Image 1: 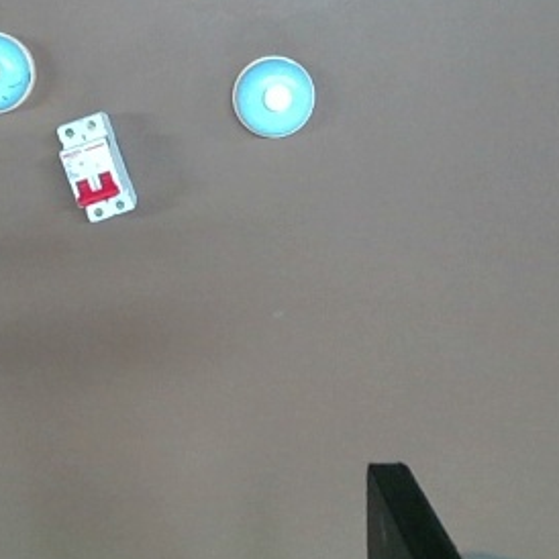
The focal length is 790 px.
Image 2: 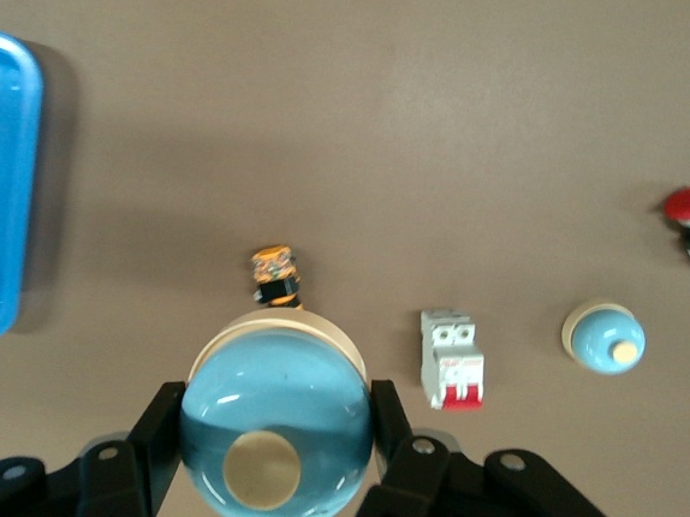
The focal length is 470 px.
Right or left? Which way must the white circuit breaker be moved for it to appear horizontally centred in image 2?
left
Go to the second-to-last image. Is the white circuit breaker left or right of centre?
left
